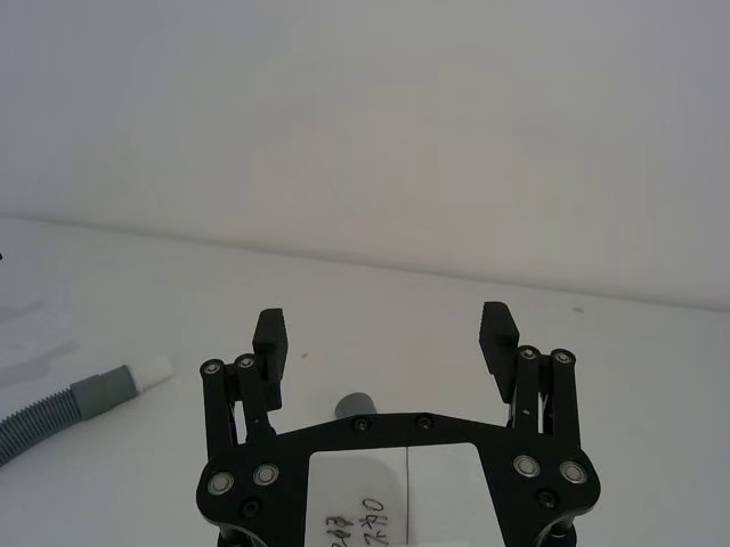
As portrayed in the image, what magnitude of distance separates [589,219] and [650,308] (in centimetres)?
11.2

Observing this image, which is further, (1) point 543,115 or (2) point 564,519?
(1) point 543,115

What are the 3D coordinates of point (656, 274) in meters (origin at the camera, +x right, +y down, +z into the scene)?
(0.287, 0.001, 0.441)

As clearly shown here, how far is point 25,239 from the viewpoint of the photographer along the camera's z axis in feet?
1.611

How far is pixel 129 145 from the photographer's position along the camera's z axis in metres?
0.477

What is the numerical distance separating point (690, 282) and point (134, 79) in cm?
58.4

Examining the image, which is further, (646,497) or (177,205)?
(177,205)

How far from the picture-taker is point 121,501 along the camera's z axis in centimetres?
26.0

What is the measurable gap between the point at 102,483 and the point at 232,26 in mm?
369

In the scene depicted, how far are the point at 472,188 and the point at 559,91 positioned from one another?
109mm

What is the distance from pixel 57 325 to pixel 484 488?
403 millimetres

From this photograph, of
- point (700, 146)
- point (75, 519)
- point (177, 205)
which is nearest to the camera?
point (75, 519)

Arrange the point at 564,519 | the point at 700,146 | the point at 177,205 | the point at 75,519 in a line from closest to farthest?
the point at 564,519
the point at 75,519
the point at 700,146
the point at 177,205

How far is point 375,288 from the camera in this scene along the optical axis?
1.465 ft

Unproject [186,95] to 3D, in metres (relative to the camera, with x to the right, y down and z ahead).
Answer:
(-0.177, -0.175, 0.435)

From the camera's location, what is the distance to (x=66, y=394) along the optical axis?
0.952 feet

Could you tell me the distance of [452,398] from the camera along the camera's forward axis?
33.6 cm

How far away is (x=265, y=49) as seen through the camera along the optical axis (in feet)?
1.304

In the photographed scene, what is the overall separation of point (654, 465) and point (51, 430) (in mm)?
396

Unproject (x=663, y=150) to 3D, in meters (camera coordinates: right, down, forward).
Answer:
(0.254, -0.105, 0.380)

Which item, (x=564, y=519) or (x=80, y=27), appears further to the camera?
(x=80, y=27)

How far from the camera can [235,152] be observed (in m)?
0.458

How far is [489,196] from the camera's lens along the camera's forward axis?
0.431 m
